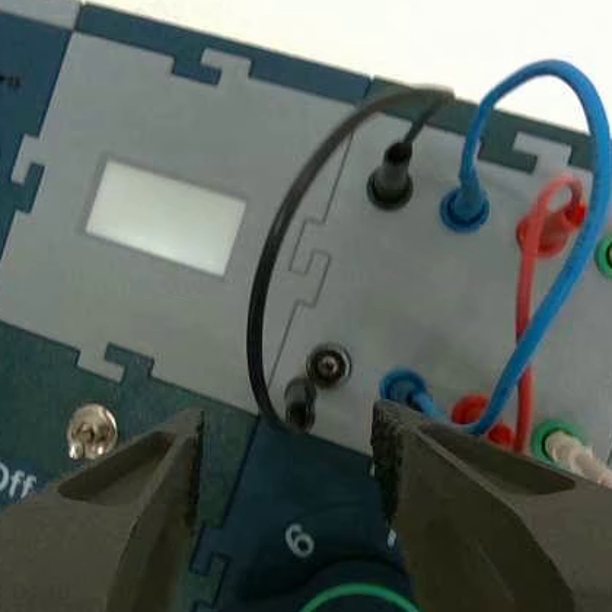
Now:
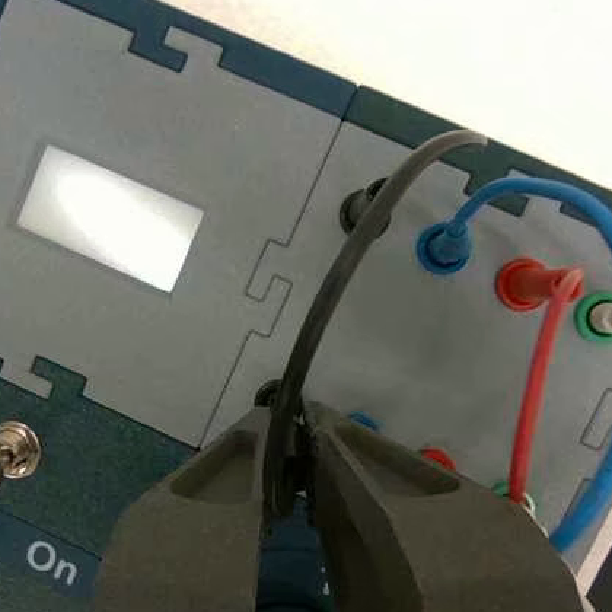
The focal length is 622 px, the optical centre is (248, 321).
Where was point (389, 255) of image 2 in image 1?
[416, 220]
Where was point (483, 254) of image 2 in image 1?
[502, 210]
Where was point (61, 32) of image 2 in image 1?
[114, 66]
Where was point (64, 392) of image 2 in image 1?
[135, 374]
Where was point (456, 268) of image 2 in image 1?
[478, 225]
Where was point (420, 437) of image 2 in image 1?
[461, 385]
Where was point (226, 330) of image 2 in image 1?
[275, 303]
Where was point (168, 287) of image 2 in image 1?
[220, 271]
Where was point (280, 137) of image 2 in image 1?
[307, 129]
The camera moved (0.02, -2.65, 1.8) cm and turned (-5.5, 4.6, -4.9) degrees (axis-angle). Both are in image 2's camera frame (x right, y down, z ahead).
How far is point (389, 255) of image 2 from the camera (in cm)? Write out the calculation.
Same point in image 1: (416, 220)
Lens distortion: small
Corrected for the turn = (416, 220) rotated by (5.5, -4.6, 4.9) degrees = (377, 173)
Disparity in y = 173 - 255 = -82 px
Pixels from centre = 173 - 321 = -148 px
Depth = (focal length * move down - pixels from centre * move ahead) / disparity = (622 * (-2.65) - (-148) * 1.8) / (-82) = (-1648.3 - (-266.4)) / (-82) = -1381.9 / (-82) = 16.9 cm
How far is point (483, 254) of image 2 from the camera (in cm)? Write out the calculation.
Same point in image 1: (502, 210)
Lens distortion: small
Corrected for the turn = (502, 210) rotated by (5.5, -4.6, 4.9) degrees = (461, 171)
Disparity in y = 171 - 254 = -83 px
Pixels from centre = 171 - 321 = -150 px
Depth = (focal length * move down - pixels from centre * move ahead) / disparity = (622 * (-2.65) - (-150) * 1.8) / (-83) = (-1648.3 - (-270)) / (-83) = -1378.3 / (-83) = 16.6 cm
